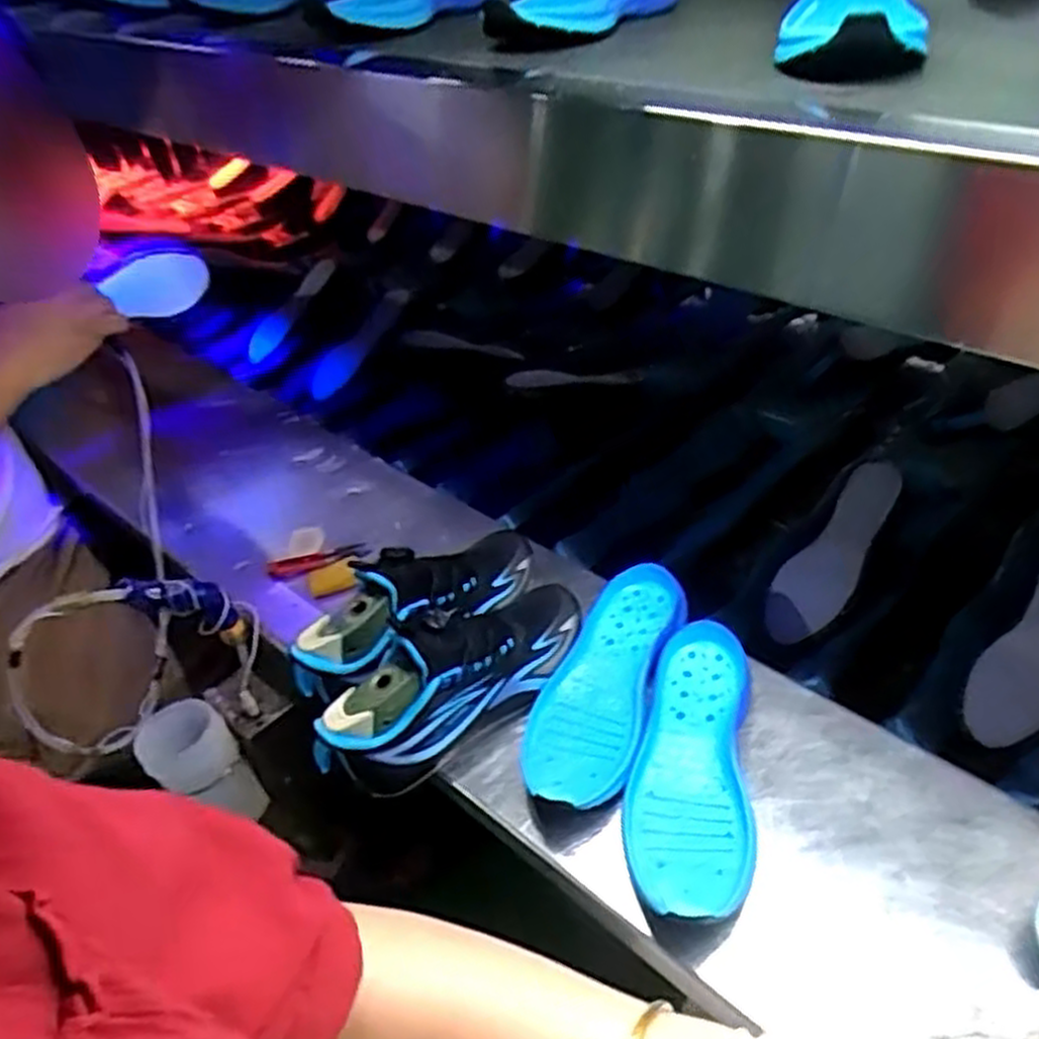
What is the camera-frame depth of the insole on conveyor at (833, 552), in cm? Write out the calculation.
Edges: (900, 471), (772, 642)
Physical size across the line of sight ~ 21.0 cm
Apparent size = sqrt((900 - 772)**2 + (642 - 471)**2) = 214 px
Focal length ~ 810 px
Depth = focal length * physical size / apparent size = 810 * 21.0 / 214 = 79.5 cm
